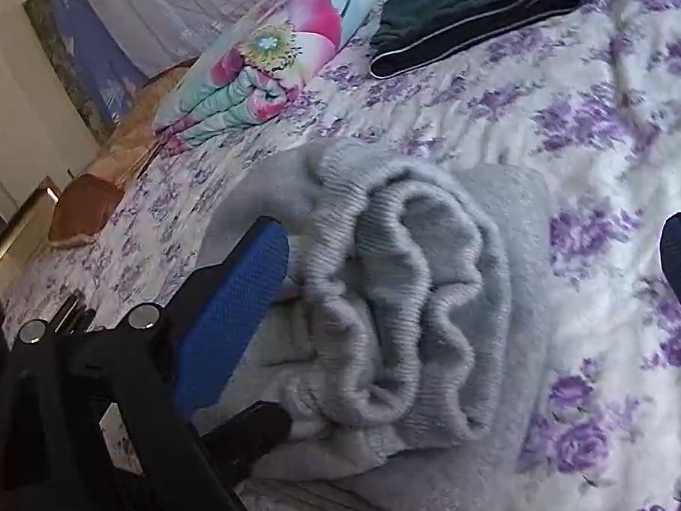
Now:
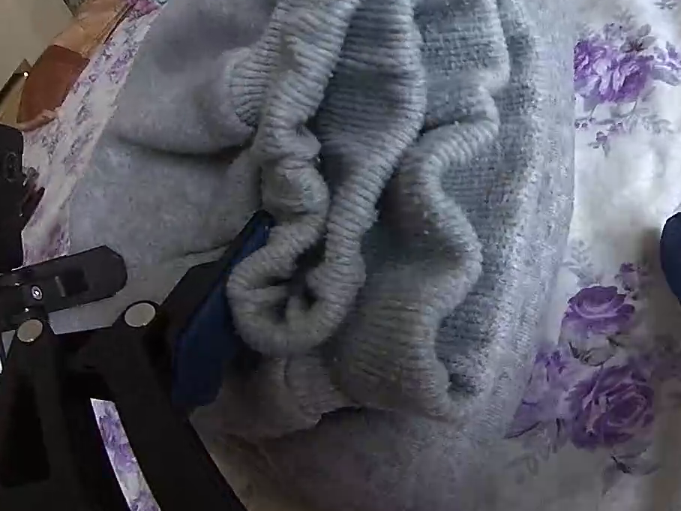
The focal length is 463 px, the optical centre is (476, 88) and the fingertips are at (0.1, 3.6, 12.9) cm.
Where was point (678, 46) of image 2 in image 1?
[630, 211]
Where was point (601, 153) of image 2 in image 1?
[573, 291]
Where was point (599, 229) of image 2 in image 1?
[570, 340]
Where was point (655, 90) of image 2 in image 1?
[611, 246]
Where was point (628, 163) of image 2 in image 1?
[592, 297]
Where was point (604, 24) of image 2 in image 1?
[577, 197]
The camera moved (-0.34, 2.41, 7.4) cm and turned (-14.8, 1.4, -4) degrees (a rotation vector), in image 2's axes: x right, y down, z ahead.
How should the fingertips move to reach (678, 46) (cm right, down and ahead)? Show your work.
Same point in image 1: (630, 211)
Lens distortion: significant, but it mostly cancels in the depth
Without the rotation = (630, 211) rotated by (14.8, -1.4, 4) degrees = (608, 98)
Parallax in x = 608 - 678 = -70 px
Pixels from centre = 608 - 476 = 132 px
Depth = (focal length * move right - pixels from centre * move ahead) / parallax = (463 * (-0.34) - 132 * 7.4) / (-70) = (-157.42 - 976.8) / (-70) = -1134.22 / (-70) = 16.2 cm
Right of the camera: about 7.5 cm
Down from the camera: about -1.6 cm
Offset = (right, down, depth) - fingertips = (7.5, -1.6, 16.2) - (0.1, 3.6, 12.9) = (7.4, -5.2, 3.3) cm
Would closing now pinch that exact spot? no
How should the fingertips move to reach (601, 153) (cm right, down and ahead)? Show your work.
Same point in image 1: (573, 291)
Lens distortion: too large to triangulate
Depth by eye: about 13.3 cm
Right of the camera = (x - centre x) * depth / focal length = (601 - 476) * 13.3 / 463 = 3.6 cm
Down from the camera = (y - centre y) * depth / focal length = (153 - 88) * 13.3 / 463 = 1.9 cm
Offset = (right, down, depth) - fingertips = (3.6, 1.9, 13.3) - (0.1, 3.6, 12.9) = (3.5, -1.7, 0.4) cm
Would closing now pinch that exact spot? maybe
